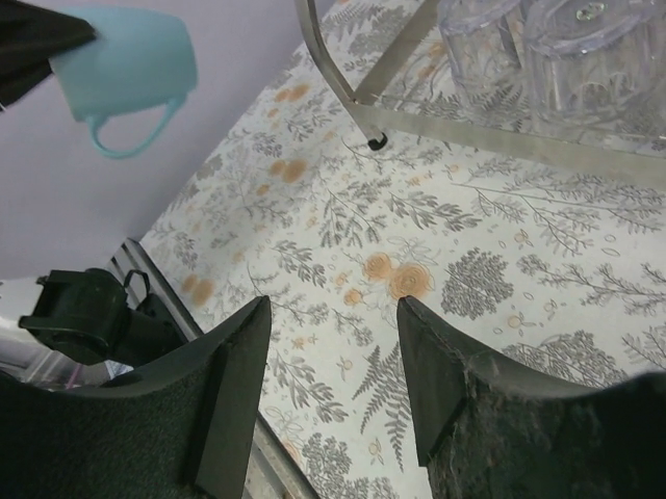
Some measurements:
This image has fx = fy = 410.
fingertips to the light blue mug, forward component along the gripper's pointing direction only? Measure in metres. 0.232 m
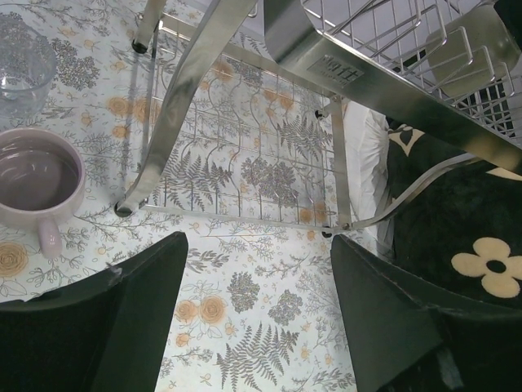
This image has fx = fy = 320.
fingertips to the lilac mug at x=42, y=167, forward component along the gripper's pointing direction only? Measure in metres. 0.195 m
